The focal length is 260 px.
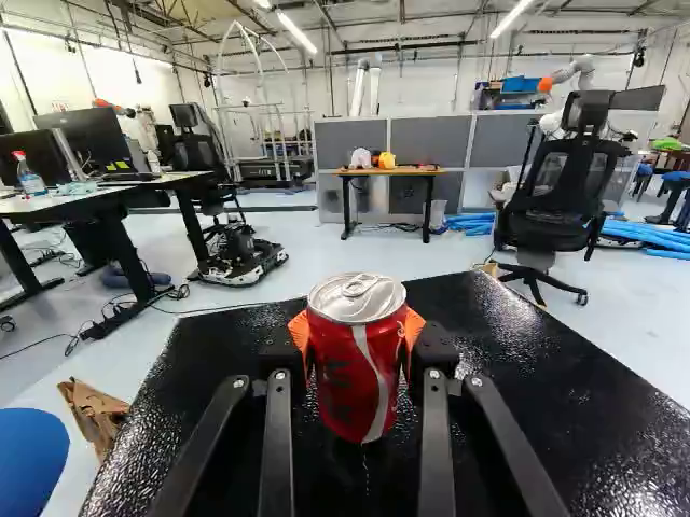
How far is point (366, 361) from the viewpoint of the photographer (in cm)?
13.9

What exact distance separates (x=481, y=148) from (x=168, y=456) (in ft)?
10.84

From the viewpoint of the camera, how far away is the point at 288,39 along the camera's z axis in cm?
611.6

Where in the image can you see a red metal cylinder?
(356, 371)

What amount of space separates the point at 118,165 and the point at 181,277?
0.91 metres

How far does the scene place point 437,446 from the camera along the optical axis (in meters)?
0.10

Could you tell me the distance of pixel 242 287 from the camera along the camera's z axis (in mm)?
1983

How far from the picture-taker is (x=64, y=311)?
5.947ft

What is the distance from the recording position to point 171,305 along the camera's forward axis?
179.8 cm

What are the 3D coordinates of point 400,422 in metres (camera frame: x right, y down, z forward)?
(0.036, 0.124, 0.209)

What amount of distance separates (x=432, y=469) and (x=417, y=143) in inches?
119.61

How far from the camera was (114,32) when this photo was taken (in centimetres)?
529.0

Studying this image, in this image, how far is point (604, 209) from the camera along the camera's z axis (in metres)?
1.49

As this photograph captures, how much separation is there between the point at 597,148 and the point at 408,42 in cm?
695.6

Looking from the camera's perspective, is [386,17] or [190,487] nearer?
[190,487]

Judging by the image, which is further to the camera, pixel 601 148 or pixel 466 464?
pixel 601 148

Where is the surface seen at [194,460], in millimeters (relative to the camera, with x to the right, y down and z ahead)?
(-57, 67, 90)

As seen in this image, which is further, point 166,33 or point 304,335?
point 166,33
